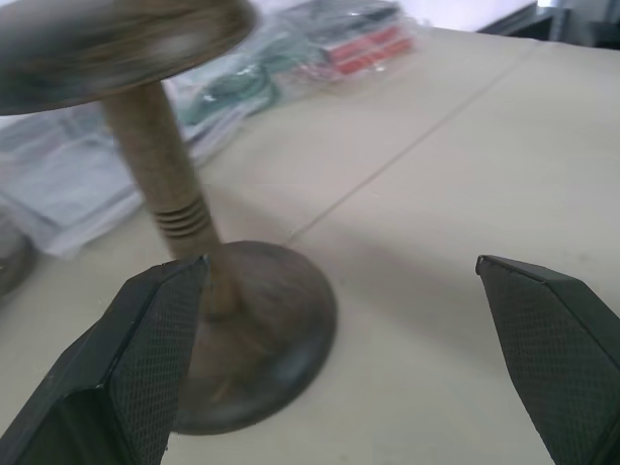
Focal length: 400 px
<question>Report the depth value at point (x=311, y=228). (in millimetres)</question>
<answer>around 357 millimetres</answer>
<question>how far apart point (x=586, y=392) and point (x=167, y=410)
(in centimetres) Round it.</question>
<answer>around 7 centimetres</answer>
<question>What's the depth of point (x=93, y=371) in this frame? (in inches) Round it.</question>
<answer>around 2 inches</answer>
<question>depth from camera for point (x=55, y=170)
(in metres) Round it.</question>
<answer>around 0.40 metres</answer>
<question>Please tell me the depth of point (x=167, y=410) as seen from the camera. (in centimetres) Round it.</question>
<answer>around 7 centimetres</answer>
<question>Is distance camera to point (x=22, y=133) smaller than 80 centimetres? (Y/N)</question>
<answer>Y</answer>
